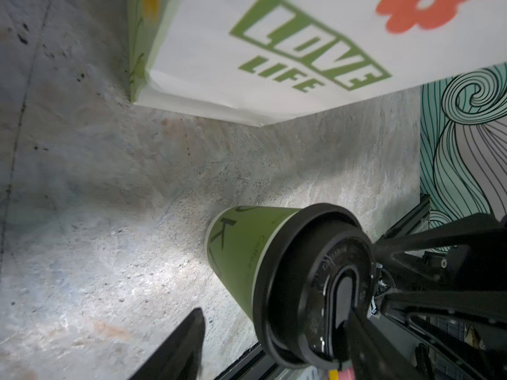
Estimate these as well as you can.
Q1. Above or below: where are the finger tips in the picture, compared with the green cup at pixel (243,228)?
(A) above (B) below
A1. B

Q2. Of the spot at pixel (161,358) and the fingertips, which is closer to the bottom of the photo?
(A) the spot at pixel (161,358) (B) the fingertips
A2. A

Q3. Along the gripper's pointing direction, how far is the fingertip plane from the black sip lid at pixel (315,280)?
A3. 0.013m.

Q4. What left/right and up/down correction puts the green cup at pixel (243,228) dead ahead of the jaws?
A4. Left by 0.020m; up by 0.006m.

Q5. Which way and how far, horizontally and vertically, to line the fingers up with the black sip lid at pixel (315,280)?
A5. Right by 0.020m; up by 0.008m.

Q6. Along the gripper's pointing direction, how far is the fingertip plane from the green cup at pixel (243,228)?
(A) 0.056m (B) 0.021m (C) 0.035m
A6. A

